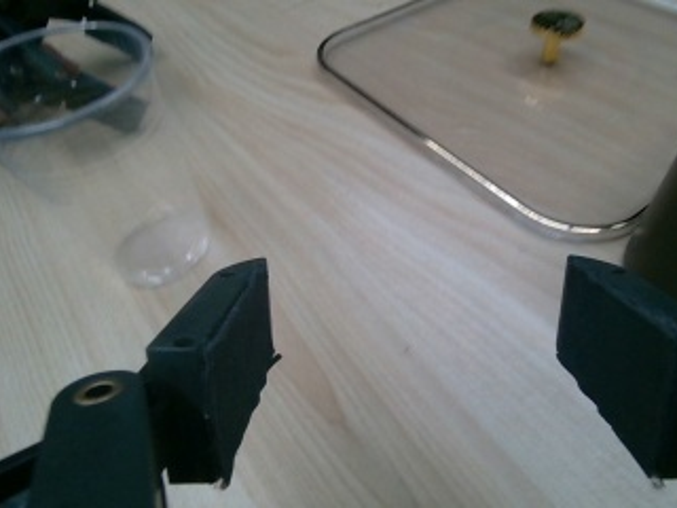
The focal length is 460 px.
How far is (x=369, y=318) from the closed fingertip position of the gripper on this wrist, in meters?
0.09

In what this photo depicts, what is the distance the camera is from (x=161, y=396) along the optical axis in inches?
2.74

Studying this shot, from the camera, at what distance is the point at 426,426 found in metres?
0.16

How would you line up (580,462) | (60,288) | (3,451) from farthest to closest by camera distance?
(60,288)
(3,451)
(580,462)

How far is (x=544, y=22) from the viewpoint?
27.7cm

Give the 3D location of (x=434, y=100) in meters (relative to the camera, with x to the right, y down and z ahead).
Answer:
(0.061, -0.097, 0.287)

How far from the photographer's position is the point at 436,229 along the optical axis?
0.721 feet

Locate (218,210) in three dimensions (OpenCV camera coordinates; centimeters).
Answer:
(-6.2, -2.3, 24.6)

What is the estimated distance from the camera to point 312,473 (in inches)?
6.26

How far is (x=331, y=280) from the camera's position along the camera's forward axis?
209 mm

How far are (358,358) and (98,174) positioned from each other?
0.11 metres

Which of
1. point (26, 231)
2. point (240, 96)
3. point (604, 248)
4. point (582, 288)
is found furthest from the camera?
point (240, 96)

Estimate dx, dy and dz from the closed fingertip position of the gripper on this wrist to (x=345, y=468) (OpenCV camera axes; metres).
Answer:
(-0.015, 0.067, 0.047)

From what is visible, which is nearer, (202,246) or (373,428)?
(373,428)

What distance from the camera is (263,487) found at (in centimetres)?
15.8

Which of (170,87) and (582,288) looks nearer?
(582,288)

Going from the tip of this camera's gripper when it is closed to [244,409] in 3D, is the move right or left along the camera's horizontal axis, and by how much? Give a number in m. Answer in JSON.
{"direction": "left", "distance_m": 0.035}

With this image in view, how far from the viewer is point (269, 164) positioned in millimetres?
266

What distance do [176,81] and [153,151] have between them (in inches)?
7.70

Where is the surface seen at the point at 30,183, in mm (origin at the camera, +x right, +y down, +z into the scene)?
(-100, -23, 157)

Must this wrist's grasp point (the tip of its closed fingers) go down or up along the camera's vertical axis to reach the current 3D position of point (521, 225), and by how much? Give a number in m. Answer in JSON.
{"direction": "up", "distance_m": 0.020}

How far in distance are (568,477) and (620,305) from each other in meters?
0.10

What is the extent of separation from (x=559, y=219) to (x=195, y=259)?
0.576 ft

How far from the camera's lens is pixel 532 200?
0.23 meters

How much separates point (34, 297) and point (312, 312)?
0.13m

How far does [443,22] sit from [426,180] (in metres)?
0.18

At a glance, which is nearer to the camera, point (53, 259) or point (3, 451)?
point (3, 451)
